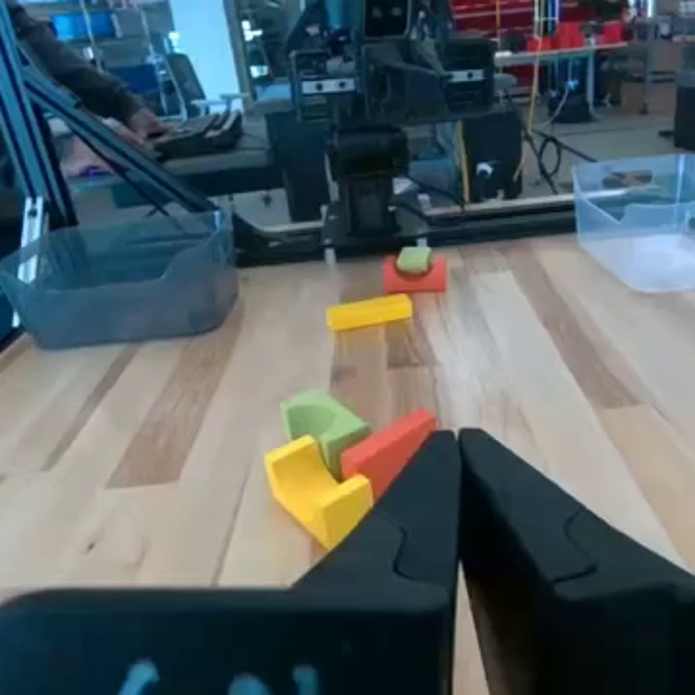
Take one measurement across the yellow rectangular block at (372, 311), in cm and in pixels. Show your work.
Actual span: about 7.7 cm
Opposite edges: (327, 320), (412, 304)
Apparent span = sqrt((412 - 327)^2 + (320 - 304)^2) = 86 px
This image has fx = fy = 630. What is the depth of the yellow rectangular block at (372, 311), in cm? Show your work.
Distance from the camera = focal length * actual span / apparent span = 630 * 7.7 / 86 = 56.4 cm
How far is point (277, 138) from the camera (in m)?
1.082
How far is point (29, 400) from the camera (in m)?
0.495
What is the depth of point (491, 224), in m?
0.743
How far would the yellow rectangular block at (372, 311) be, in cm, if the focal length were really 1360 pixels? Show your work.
Distance from the camera = focal length * actual span / apparent span = 1360 * 7.7 / 86 = 121.8 cm
